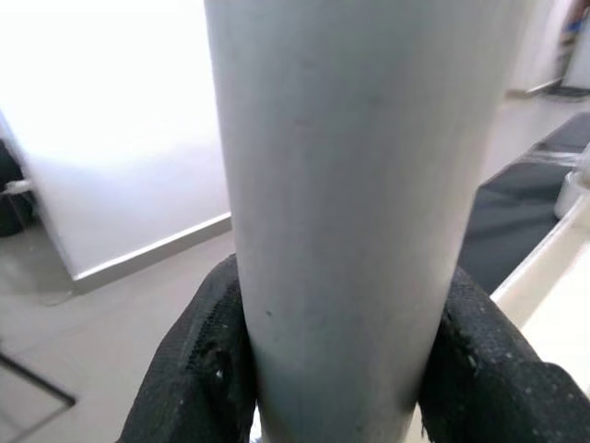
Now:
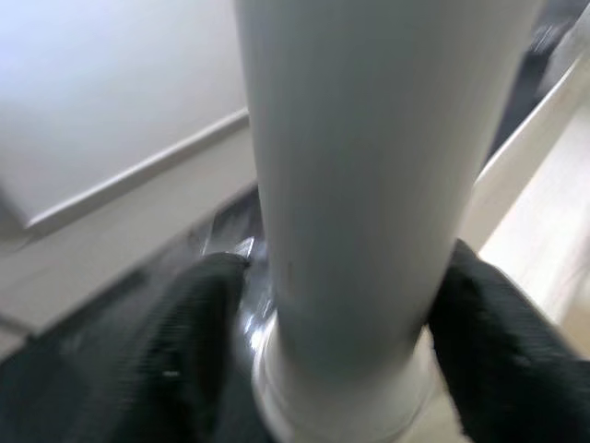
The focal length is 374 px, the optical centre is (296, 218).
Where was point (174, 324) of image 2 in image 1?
on the gripper
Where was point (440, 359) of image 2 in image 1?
on the gripper
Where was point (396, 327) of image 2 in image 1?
on the gripper
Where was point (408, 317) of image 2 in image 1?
on the gripper
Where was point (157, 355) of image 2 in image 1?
on the gripper
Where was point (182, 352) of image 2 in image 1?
on the gripper
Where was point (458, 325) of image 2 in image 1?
on the gripper
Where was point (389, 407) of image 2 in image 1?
out of view
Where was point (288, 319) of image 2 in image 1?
on the gripper
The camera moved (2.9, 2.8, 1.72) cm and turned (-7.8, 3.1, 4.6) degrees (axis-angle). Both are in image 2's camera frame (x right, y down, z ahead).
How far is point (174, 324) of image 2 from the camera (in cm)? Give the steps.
In image 1: it moves with the camera, so can't triangulate
Depth ~ 6.6 cm
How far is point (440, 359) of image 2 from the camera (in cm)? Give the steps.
In image 1: it moves with the camera, so can't triangulate
Depth ~ 8.2 cm
